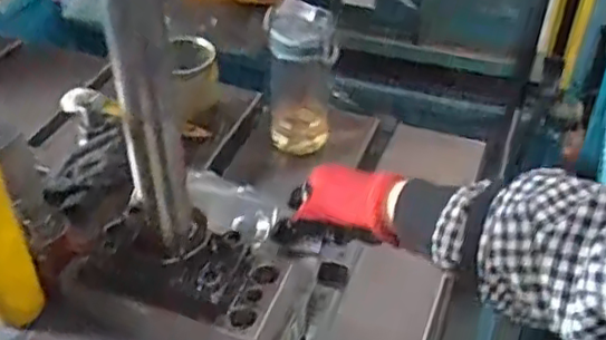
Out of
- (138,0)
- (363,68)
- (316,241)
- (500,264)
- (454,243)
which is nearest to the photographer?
(138,0)

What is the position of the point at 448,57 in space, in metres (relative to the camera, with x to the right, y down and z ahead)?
(0.340, -0.264, 1.690)

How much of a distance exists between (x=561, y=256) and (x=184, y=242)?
226 mm

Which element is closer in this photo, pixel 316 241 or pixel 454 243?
pixel 454 243

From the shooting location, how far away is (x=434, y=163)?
960mm

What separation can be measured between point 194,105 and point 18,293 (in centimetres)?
36.6

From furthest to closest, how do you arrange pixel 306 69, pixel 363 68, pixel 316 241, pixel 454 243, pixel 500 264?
1. pixel 363 68
2. pixel 306 69
3. pixel 316 241
4. pixel 454 243
5. pixel 500 264

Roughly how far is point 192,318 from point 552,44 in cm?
60.2

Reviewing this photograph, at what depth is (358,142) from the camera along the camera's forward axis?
0.945 metres

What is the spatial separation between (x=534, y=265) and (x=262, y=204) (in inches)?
11.84

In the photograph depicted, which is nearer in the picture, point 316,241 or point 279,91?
point 316,241

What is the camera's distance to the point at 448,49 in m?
1.696

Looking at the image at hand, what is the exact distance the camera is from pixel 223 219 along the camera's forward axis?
0.679m

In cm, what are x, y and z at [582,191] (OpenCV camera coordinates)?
(17.2, 1.3, 44.7)

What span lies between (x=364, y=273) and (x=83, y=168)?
0.327 meters

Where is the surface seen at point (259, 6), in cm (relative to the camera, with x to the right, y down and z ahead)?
(-12.6, -47.5, 206.8)

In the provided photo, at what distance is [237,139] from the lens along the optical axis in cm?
87.4

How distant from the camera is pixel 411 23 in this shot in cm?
199.1

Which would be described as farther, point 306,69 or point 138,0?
point 306,69

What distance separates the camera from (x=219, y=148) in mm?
884

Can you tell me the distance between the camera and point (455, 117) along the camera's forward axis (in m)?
1.889

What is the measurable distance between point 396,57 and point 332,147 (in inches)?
32.77

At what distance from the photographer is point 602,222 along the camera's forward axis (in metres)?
0.406
